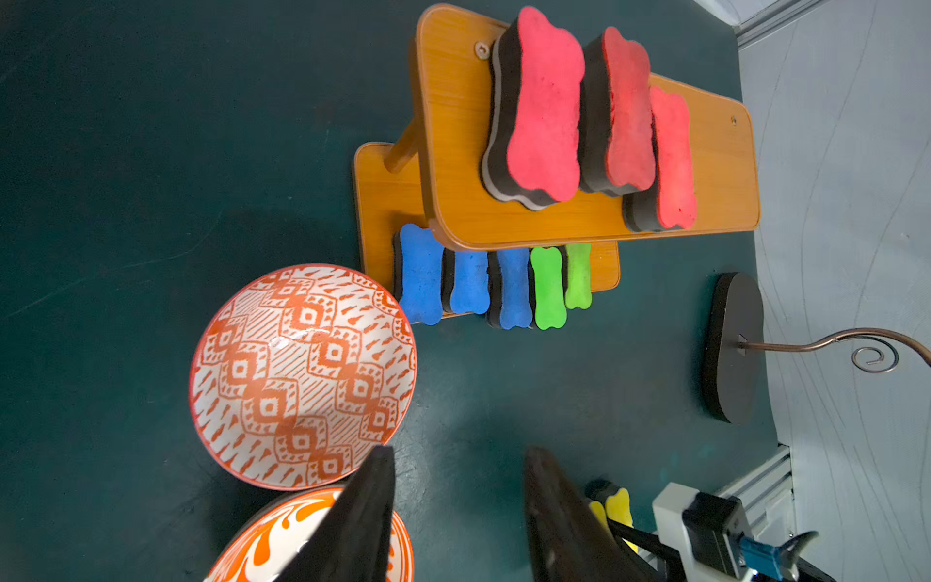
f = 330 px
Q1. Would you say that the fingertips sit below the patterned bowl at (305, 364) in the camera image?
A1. yes

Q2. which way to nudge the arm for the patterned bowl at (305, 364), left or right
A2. left

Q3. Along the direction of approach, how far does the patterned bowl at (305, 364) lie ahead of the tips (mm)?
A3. 110

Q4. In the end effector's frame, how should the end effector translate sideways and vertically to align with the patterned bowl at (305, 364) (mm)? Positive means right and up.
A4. [-104, -57]

